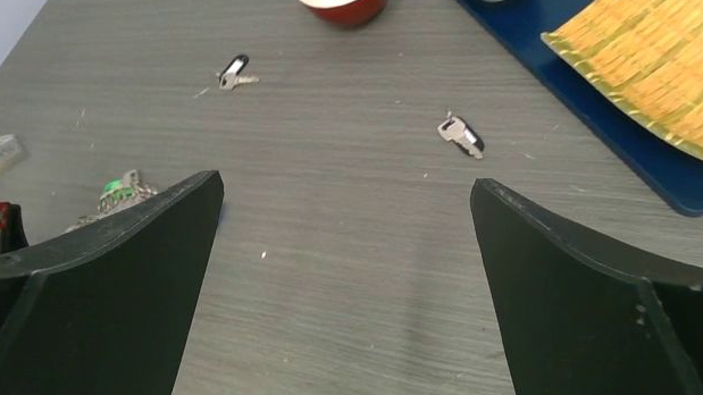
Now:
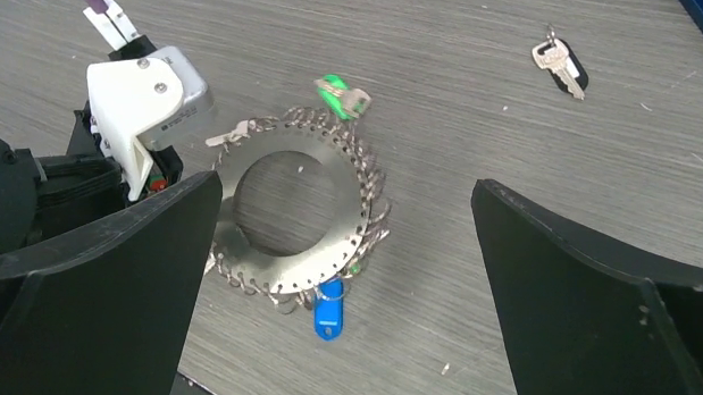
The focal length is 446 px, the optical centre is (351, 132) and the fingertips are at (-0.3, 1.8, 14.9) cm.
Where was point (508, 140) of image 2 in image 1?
[431, 199]
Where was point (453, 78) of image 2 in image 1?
[381, 159]
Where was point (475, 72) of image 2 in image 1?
[397, 151]
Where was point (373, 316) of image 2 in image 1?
[340, 375]
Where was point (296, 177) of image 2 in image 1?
[261, 263]
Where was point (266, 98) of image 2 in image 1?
[230, 200]
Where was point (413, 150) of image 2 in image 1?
[357, 221]
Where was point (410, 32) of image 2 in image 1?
[343, 129]
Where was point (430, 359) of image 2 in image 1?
out of view
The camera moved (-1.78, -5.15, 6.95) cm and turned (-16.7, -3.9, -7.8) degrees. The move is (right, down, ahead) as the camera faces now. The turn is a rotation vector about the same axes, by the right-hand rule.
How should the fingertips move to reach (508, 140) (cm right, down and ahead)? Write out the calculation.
Match in image 1: (431, 199)
Lens distortion: small
Corrected for the turn = (431, 199) rotated by (16.7, 3.9, 7.8) degrees = (461, 81)
Parallax in y = 81 - 140 = -59 px
Pixels from centre = 81 - 132 = -51 px
Depth = (focal length × move down - pixels from centre × move ahead) / parallax = (446 × (-5.15) - (-51) × 6.95) / (-59) = (-2296.9 - (-354.45)) / (-59) = -1942.45 / (-59) = 32.9 cm
Right of the camera = (x - centre x) × depth / focal length = (508 - 351) × 32.9 / 446 = 11.6 cm
Down from the camera = (y - centre y) × depth / focal length = (140 - 132) × 32.9 / 446 = 0.6 cm
Offset = (right, down, depth) - fingertips = (11.6, 0.6, 32.9) - (-0.3, 1.8, 14.9) = (11.9, -1.2, 18.0) cm
Between the fingers? no
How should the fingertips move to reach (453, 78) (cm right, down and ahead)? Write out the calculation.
Match in image 1: (381, 159)
Lens distortion: small
Corrected for the turn = (381, 159) rotated by (16.7, 3.9, 7.8) degrees = (418, 33)
Parallax in y = 33 - 78 = -45 px
Pixels from centre = 33 - 132 = -99 px
Depth = (focal length × move down - pixels from centre × move ahead) / parallax = (446 × (-5.15) - (-99) × 6.95) / (-45) = (-2296.9 - (-688.05)) / (-45) = -1608.85 / (-45) = 35.8 cm
Right of the camera = (x - centre x) × depth / focal length = (453 - 351) × 35.8 / 446 = 8.2 cm
Down from the camera = (y - centre y) × depth / focal length = (78 - 132) × 35.8 / 446 = -4.3 cm
Offset = (right, down, depth) - fingertips = (8.2, -4.3, 35.8) - (-0.3, 1.8, 14.9) = (8.5, -6.1, 20.9) cm
Between the fingers? no
